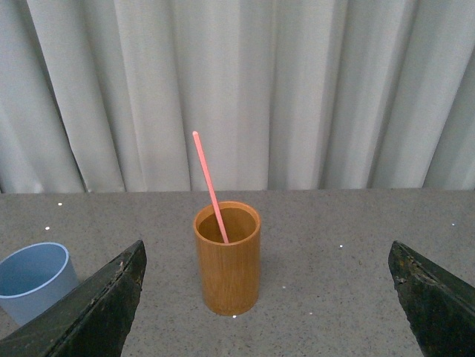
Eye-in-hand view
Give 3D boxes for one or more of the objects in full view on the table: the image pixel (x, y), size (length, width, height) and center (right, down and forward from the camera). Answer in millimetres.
brown cup: [230, 272], [80, 77, 126], [-11, 107, 384] mm

